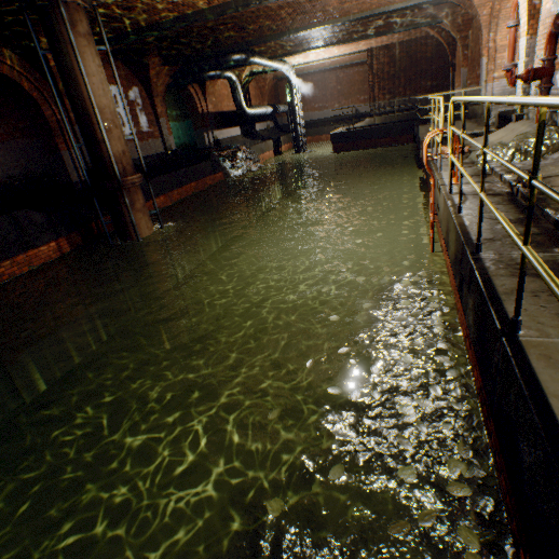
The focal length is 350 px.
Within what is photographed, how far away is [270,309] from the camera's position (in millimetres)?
13272

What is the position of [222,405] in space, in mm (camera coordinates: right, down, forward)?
(-1469, 3252, 9213)

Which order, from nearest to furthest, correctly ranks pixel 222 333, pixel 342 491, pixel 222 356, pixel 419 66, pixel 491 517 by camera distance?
1. pixel 491 517
2. pixel 342 491
3. pixel 222 356
4. pixel 222 333
5. pixel 419 66

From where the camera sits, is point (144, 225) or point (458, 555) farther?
point (144, 225)

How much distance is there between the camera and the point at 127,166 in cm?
943

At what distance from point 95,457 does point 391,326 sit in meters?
8.34

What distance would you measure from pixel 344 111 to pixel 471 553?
34.5m

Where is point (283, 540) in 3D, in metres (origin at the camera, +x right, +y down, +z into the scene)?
(0.07, 4.46, 6.15)

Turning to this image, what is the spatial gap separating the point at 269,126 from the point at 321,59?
29.0 feet

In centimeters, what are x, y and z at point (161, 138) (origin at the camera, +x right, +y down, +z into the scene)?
(-585, -704, 1697)

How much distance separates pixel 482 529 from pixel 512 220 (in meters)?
2.96

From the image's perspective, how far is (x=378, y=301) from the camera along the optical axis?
12.1 metres

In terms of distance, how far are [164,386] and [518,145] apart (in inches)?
403

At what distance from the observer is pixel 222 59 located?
16.0 meters

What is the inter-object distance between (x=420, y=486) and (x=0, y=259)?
33.1 feet

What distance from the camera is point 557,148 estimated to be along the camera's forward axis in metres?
5.32

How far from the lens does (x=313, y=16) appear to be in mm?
12149

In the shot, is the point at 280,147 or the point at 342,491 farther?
the point at 280,147

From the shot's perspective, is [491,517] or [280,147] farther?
[280,147]

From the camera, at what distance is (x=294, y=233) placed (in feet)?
68.9

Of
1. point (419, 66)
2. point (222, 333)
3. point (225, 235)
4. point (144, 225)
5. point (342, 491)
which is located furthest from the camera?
point (419, 66)

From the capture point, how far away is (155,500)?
7399mm

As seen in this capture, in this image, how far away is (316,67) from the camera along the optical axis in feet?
85.4
